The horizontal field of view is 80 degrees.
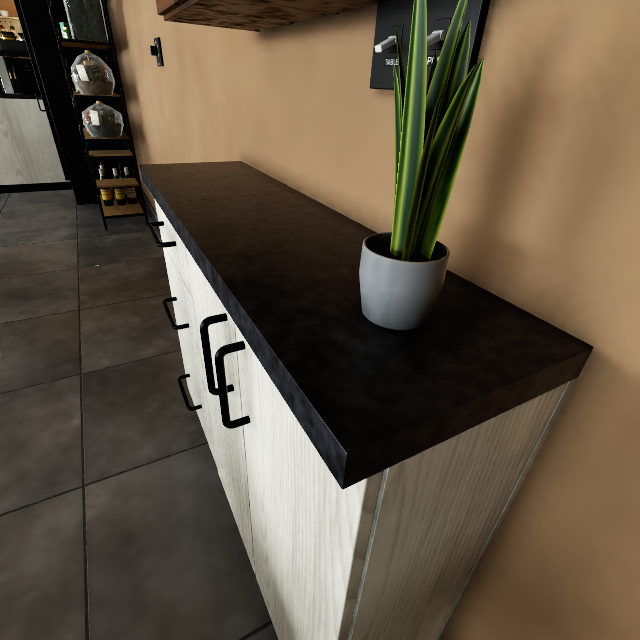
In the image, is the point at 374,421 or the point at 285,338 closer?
the point at 374,421

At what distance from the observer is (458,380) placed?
31.0 cm

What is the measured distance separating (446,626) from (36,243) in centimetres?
337.6

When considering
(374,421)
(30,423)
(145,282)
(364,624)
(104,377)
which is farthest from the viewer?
(145,282)

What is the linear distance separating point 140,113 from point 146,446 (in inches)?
104.68

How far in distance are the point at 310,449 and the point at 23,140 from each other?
4895mm

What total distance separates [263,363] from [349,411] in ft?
0.401

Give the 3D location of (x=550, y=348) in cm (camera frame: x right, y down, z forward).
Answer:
(21.7, 2.7, 35.7)

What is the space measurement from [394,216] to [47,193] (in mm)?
4865

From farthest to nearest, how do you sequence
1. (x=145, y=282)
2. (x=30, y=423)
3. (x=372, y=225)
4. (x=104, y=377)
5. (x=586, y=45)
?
(x=145, y=282) → (x=104, y=377) → (x=30, y=423) → (x=372, y=225) → (x=586, y=45)

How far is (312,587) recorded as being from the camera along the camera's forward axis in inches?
18.55

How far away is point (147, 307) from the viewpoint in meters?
2.126

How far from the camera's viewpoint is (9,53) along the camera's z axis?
11.273 ft

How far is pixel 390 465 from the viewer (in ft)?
0.916

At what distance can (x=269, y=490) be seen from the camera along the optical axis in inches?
22.36

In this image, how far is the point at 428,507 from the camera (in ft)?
1.171

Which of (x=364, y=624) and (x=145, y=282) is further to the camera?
(x=145, y=282)

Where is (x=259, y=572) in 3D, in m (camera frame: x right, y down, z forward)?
(-0.133, 0.557, 0.837)

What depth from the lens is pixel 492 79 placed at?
395mm

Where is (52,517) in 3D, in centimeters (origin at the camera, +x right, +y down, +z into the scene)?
(-77.5, 57.2, 109.9)

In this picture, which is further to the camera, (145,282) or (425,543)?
(145,282)

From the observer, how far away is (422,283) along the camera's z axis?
1.103ft

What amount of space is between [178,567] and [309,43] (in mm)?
1245
